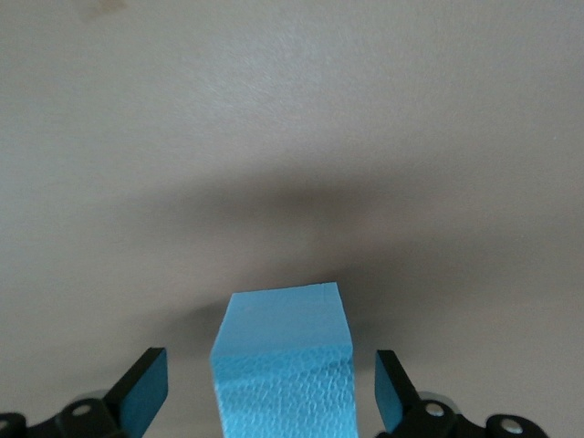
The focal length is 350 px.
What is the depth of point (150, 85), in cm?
15.4
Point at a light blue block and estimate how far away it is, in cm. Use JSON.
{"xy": [283, 349], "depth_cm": 12.7}
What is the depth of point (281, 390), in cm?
12.9
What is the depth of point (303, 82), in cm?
15.5
